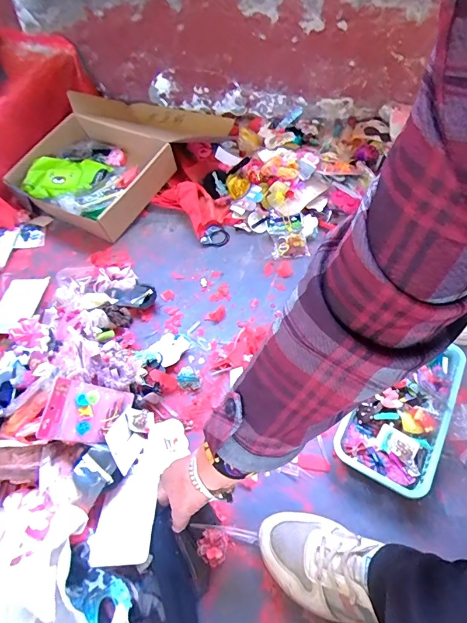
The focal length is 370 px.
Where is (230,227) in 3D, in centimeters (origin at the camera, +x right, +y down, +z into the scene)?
(-0.8, -20.1, 88.8)

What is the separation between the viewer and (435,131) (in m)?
0.186

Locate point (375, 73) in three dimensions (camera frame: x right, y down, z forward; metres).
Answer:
(0.393, -0.659, 1.025)

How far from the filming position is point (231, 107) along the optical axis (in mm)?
1166

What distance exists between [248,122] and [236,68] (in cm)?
15.0

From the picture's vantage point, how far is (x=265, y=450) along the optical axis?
0.342 m

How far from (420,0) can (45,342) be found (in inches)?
45.37

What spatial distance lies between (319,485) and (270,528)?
0.104m

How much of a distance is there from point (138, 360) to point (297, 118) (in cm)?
88.2

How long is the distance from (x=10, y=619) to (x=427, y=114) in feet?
1.970

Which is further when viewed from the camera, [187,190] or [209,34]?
[209,34]

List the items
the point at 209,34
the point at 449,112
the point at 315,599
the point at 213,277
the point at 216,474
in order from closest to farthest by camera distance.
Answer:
the point at 449,112 → the point at 216,474 → the point at 315,599 → the point at 213,277 → the point at 209,34

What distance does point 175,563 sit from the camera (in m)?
0.462

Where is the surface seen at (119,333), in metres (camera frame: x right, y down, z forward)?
(-0.208, 0.040, 0.677)

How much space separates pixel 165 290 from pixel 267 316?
218mm

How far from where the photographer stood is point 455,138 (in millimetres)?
166

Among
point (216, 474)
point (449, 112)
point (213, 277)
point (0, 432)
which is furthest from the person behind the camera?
point (213, 277)

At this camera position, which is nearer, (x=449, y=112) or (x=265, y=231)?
(x=449, y=112)

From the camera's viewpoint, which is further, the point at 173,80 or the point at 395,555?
the point at 173,80

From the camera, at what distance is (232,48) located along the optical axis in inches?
40.47

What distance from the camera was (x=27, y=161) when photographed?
3.048 ft

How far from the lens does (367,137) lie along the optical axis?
1059 mm

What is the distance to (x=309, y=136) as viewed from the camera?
107.4 cm
